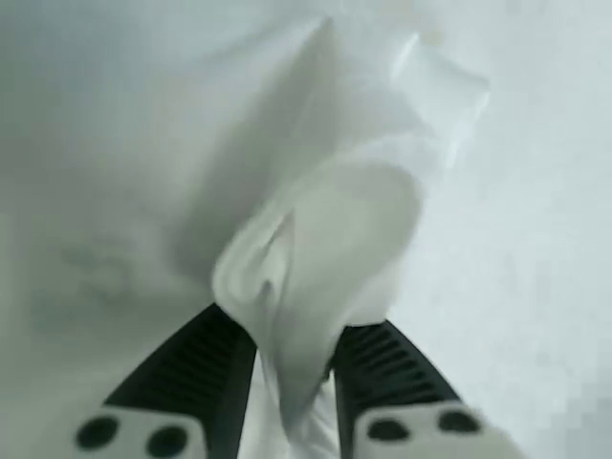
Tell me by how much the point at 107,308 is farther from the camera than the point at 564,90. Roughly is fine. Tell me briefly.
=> Close to 0.03 m.
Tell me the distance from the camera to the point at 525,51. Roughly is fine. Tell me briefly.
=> It's 0.10 m away.
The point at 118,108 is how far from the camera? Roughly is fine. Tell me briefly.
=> Estimated at 0.11 m.
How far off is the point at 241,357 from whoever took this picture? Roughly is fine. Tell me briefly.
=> The point at 241,357 sits about 0.10 m away.
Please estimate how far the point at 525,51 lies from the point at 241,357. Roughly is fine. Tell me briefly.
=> Straight line: 0.09 m.
